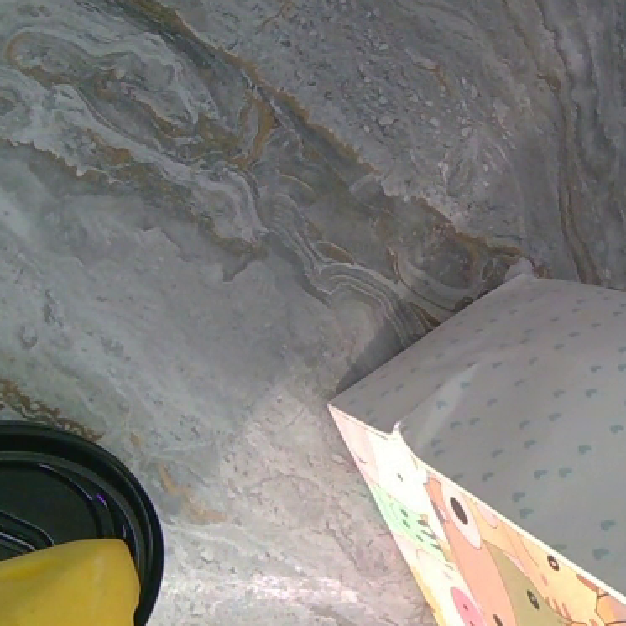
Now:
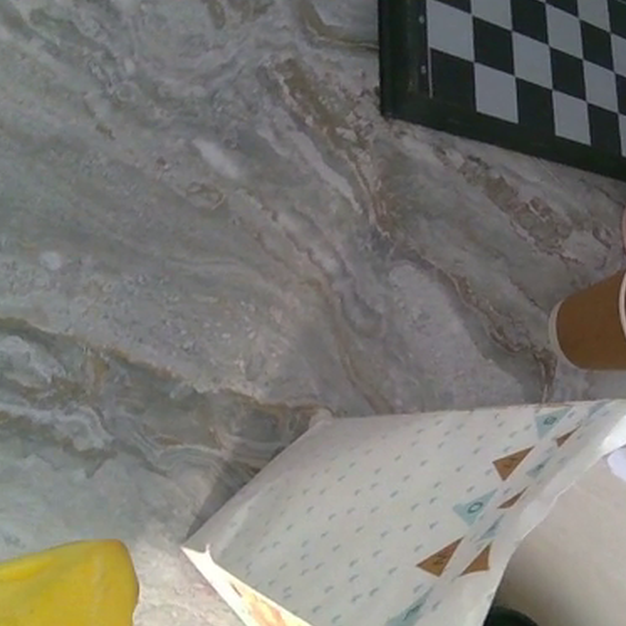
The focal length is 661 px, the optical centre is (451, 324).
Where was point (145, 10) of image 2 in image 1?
out of view
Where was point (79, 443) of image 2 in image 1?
[221, 228]
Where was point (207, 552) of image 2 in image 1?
[396, 434]
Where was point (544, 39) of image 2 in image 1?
out of view
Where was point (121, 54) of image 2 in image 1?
out of view
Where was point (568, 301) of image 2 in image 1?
out of view
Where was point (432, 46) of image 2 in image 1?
out of view
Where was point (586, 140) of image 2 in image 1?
out of view
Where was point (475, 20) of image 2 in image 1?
out of view
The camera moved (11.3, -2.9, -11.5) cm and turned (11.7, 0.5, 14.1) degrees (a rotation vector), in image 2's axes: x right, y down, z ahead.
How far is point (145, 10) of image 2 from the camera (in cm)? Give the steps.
Same point in image 1: out of view, so can't triangulate
Depth ≈ 40.0 cm
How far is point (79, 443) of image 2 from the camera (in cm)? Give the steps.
Same point in image 1: (221, 228)
Lens distortion: small
With the camera's turn undone = (221, 228) rotated by (-11.7, -0.5, -14.1) degrees = (215, 422)
Disparity in x = 215 − 79 = 136 px
Pixels from centre = 215 − 451 = -236 px
Depth = (focal length × move right − pixels from centre × move ahead) ÷ disparity = (661 × 11.3 − (-236) × (-11.5)) ÷ 136 = (7469.3 − 2714) ÷ 136 = 4755.3 ÷ 136 = 35.0 cm
